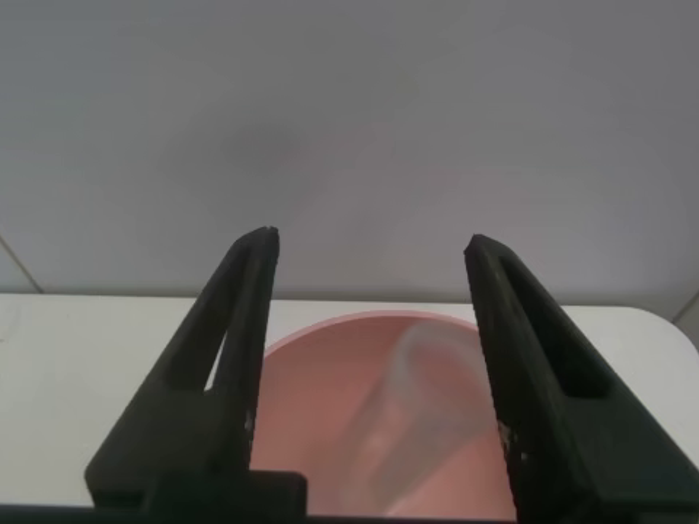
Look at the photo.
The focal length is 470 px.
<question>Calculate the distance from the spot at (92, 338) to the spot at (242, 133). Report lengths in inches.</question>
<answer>Approximately 6.0 in</answer>
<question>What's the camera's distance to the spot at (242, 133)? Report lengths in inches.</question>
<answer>Approximately 7.9 in</answer>
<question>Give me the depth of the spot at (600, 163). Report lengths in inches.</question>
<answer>Approximately 8.4 in</answer>
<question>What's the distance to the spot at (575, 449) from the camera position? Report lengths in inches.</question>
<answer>Approximately 3.0 in</answer>
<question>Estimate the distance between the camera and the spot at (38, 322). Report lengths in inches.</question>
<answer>Approximately 10.5 in</answer>
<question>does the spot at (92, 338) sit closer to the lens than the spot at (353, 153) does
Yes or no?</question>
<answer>No</answer>
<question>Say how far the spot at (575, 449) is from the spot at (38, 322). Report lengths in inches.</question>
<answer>Approximately 11.5 in</answer>
